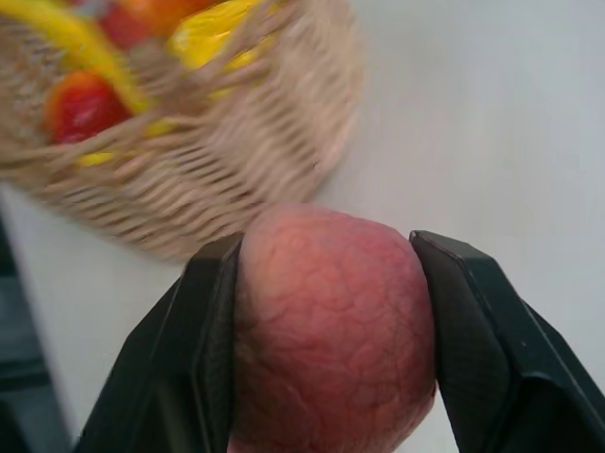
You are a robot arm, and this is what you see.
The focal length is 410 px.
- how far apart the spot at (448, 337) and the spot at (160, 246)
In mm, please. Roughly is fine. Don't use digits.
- one hundred sixty-one millimetres
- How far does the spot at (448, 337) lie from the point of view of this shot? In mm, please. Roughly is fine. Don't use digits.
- seventy-four millimetres
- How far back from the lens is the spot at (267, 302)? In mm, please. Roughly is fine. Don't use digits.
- seventy-five millimetres
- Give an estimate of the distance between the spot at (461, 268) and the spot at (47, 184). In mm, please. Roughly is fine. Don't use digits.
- one hundred fifty-five millimetres
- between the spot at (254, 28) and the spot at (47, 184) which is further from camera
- the spot at (47, 184)
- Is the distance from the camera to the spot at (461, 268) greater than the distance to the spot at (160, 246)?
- no
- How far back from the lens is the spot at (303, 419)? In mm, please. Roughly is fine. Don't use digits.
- seventy-one millimetres
